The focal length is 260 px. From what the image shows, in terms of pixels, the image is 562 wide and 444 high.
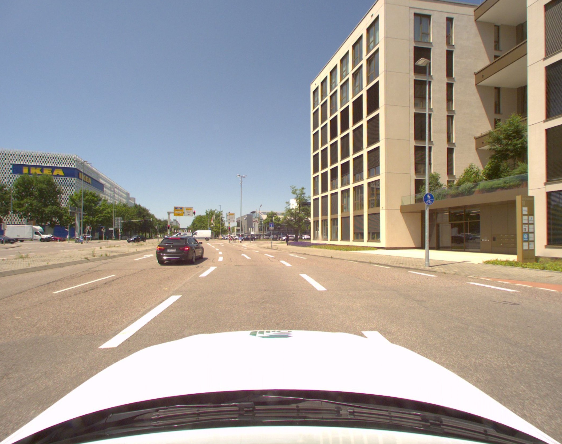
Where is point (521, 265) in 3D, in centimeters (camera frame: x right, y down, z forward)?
(1142, 206, 1296)

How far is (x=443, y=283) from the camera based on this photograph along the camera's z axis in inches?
319

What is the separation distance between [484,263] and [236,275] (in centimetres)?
1306

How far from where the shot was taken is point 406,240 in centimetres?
2751

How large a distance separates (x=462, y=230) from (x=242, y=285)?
30.0 m

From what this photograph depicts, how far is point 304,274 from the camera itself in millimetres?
9477

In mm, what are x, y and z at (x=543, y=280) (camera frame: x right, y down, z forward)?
(8903, 1998, 9261)

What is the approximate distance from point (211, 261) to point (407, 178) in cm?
2286

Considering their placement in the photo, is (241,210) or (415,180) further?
(241,210)

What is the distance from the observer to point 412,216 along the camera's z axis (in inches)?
1092

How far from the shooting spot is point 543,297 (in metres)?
6.21

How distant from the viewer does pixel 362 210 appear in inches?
1214

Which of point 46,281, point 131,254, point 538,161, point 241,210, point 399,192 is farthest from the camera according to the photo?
point 241,210

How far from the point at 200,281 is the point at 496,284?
888cm

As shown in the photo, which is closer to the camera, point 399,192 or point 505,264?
point 505,264

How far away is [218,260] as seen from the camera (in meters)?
14.9

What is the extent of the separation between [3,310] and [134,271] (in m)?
5.53

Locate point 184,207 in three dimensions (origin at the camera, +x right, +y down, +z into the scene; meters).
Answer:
(-19.09, -2.73, 50.12)

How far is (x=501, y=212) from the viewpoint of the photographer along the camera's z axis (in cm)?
2123

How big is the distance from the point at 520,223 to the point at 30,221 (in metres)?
95.0

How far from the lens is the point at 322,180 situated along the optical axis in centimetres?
4041

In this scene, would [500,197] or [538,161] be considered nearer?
[538,161]

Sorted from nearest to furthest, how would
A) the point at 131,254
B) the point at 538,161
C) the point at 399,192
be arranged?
the point at 538,161, the point at 131,254, the point at 399,192
